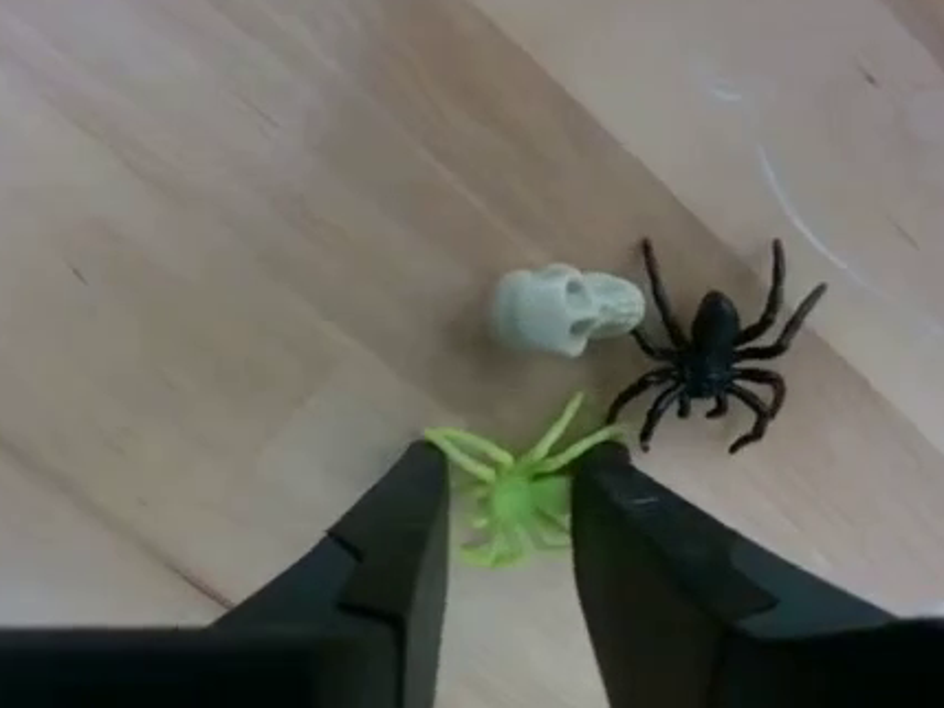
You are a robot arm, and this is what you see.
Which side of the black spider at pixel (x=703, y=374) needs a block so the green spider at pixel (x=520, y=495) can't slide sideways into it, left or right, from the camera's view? left
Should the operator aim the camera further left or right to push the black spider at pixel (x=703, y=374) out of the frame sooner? left
